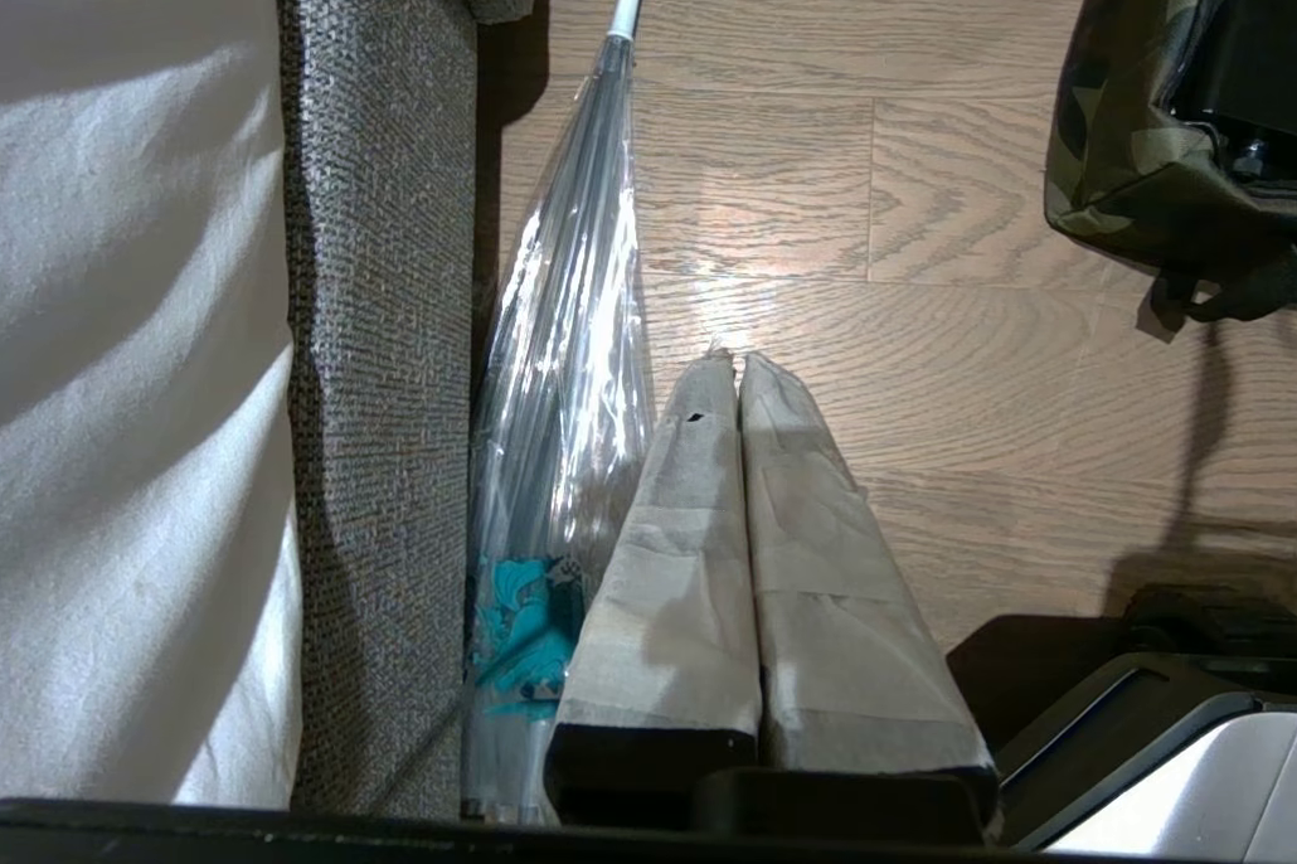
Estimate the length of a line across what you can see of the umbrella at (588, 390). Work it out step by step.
Actual size: about 11.1 cm
Edges: (483, 385), (648, 393)
Size in pixels = sqrt((648 - 483)^2 + (393 - 385)^2) = 165 px
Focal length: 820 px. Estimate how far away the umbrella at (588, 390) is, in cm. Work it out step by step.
Depth = focal length * actual size / size in pixels = 820 * 11.1 / 165 = 55.2 cm
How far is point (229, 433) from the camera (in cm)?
22.8
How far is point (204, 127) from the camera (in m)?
0.21
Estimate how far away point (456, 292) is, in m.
0.44
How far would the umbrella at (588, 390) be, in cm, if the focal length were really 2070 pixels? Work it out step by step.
Depth = focal length * actual size / size in pixels = 2070 * 11.1 / 165 = 139.3 cm
